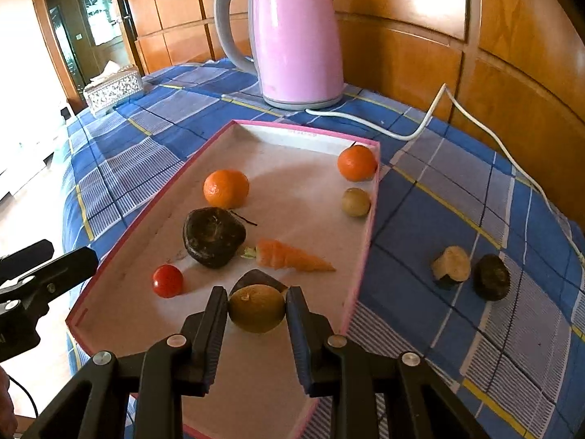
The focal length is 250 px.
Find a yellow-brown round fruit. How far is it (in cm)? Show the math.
Position in the image: (255, 307)
Endpoints: (256, 284), (256, 333)
Size in the image = 333 - 284 = 49 px
True size: about 2.4 cm
Depth = focal length * true size / size in the image = 250 * 2.4 / 49 = 12.2 cm
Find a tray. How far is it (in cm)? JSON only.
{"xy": [255, 411], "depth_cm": 12.6}
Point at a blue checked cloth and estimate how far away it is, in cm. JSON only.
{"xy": [447, 167], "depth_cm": 24.9}
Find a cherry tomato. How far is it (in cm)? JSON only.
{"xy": [167, 277], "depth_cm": 17.2}
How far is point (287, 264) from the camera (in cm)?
17.9
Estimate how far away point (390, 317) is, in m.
0.157
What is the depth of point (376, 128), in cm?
30.3
